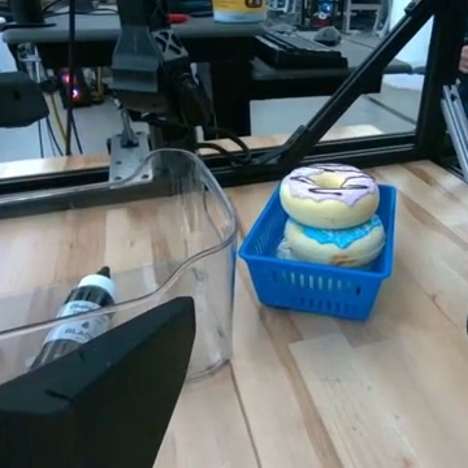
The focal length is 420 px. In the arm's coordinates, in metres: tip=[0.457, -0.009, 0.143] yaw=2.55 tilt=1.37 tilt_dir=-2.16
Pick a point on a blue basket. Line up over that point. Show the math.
Blue basket: pixel (325, 290)
Spot straight below the gripper: below the picture
Offset right in the picture: about 0.012 m
Offset up in the picture: about 0.168 m
Picture right, in the arm's axes = (cos(yaw), sin(yaw)) = (cos(2.55), sin(2.55)) = (-0.830, 0.558)
Picture up, in the arm's axes = (-sin(yaw), cos(yaw)) = (-0.558, -0.830)
Move = offset right * picture right + offset up * picture up = 0.012 * (-0.830, 0.558) + 0.168 * (-0.558, -0.830) = (-0.104, -0.133) m
Goal = tip + move = (0.457, -0.009) + (-0.104, -0.133) = (0.353, -0.142) m
Distance to move = sqrt((-0.104)^2 + (-0.133)^2) = 0.169 m
Lined up before the move (within 0.02 m)? 0.169 >= 0.02, so no
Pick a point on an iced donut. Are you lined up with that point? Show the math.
Iced donut: pixel (328, 190)
Spot straight below the gripper: below the picture
Offset right in the picture: about 0.015 m
Offset up in the picture: about 0.217 m
Picture right, in the arm's axes = (cos(yaw), sin(yaw)) = (cos(2.55), sin(2.55)) = (-0.830, 0.558)
Picture up, in the arm's axes = (-sin(yaw), cos(yaw)) = (-0.558, -0.830)
Move = offset right * picture right + offset up * picture up = 0.015 * (-0.830, 0.558) + 0.217 * (-0.558, -0.830) = (-0.134, -0.172) m
Goal = tip + move = (0.457, -0.009) + (-0.134, -0.172) = (0.323, -0.181) m
Distance to move = sqrt((-0.134)^2 + (-0.172)^2) = 0.218 m
Lined up (within 0.02 m)? 0.218 >= 0.02, so no
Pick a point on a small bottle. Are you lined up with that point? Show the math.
Small bottle: pixel (91, 297)
Spot straight below the gripper: below the picture
Offset right in the picture: about -0.157 m
Offset up in the picture: about 0.151 m
Picture right, in the arm's axes = (cos(yaw), sin(yaw)) = (cos(2.55), sin(2.55)) = (-0.830, 0.558)
Picture up, in the arm's axes = (-sin(yaw), cos(yaw)) = (-0.558, -0.830)
Move = offset right * picture right + offset up * picture up = -0.157 * (-0.830, 0.558) + 0.151 * (-0.558, -0.830) = (0.046, -0.213) m
Goal = tip + move = (0.457, -0.009) + (0.046, -0.213) = (0.503, -0.222) m
Distance to move = sqrt(0.046^2 + (-0.213)^2) = 0.218 m
Lined up (within 0.02 m)? 0.218 >= 0.02, so no
